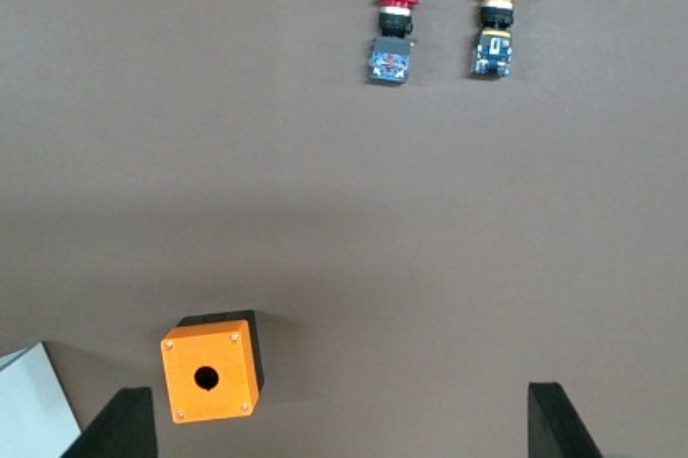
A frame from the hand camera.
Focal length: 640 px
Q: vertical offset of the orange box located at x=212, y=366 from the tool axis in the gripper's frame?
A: down by 16.1 centimeters
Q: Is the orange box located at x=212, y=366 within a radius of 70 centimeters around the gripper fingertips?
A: yes
